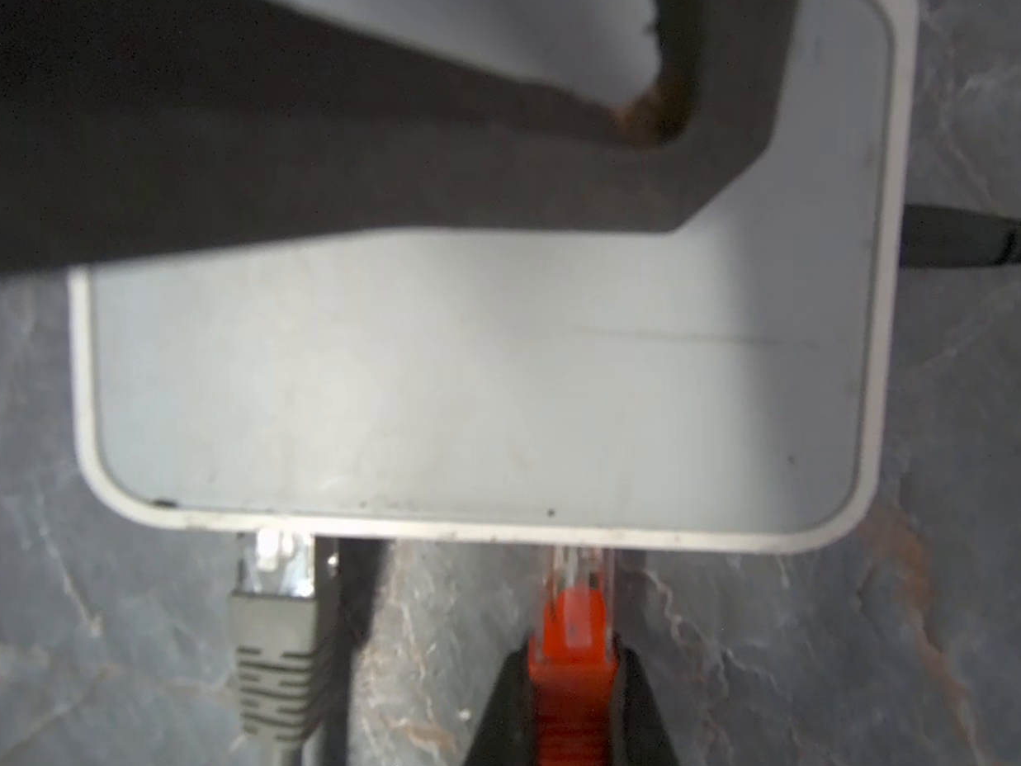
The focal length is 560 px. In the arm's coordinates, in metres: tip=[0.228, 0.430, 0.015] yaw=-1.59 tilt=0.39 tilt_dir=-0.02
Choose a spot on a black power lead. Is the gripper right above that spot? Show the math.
Black power lead: pixel (948, 238)
Where the gripper would land: (557, 670)
Offset right in the picture ≈ 0.064 m
Offset up in the picture ≈ 0.069 m
Picture right, in the arm's axes = (cos(yaw), sin(yaw)) = (cos(-1.59), sin(-1.59)) = (-0.019, -1.000)
Picture up, in the arm's axes = (-sin(yaw), cos(yaw)) = (1.000, -0.019)
Move = offset right * picture right + offset up * picture up = 0.064 * (-0.019, -1.000) + 0.069 * (1.000, -0.019) = (0.068, -0.065) m
New position = tip + move = (0.228, 0.430) + (0.068, -0.065) = (0.296, 0.365) m
Length of the move = sqrt(0.068^2 + (-0.065)^2) = 0.094 m
Lined up (within 0.02 m)? 0.094 >= 0.02, so no
